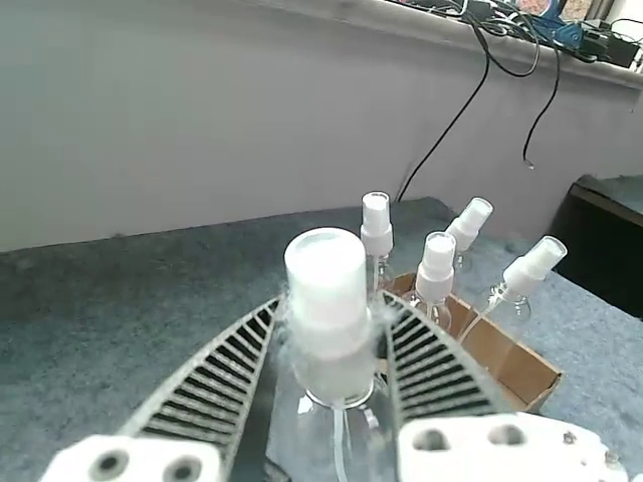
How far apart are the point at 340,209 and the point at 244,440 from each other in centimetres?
58.9

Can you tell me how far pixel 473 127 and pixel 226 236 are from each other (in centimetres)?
46.9

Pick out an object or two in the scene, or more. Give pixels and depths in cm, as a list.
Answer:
- cardboard box [502,357]: 37.0 cm
- pale wall [200,111]: 46.1 cm

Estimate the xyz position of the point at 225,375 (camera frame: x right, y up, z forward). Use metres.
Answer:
(-0.021, -0.029, 0.098)

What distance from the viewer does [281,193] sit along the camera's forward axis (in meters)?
0.579

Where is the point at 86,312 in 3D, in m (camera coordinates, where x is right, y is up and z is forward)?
(-0.192, -0.059, 0.373)

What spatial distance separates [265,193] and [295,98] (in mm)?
118

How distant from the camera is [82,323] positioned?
0.362m

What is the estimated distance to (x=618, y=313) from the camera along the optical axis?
22.48 inches

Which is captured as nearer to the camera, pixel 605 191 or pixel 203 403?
pixel 203 403

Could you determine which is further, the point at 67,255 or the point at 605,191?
the point at 605,191

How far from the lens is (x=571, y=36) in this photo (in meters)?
0.756

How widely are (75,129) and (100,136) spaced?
2.1cm

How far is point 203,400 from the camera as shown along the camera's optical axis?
3.55 inches

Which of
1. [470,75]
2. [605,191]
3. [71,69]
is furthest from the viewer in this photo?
[605,191]

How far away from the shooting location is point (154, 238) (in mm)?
495

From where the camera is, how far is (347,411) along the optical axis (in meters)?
0.133

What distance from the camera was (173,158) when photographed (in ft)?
1.529
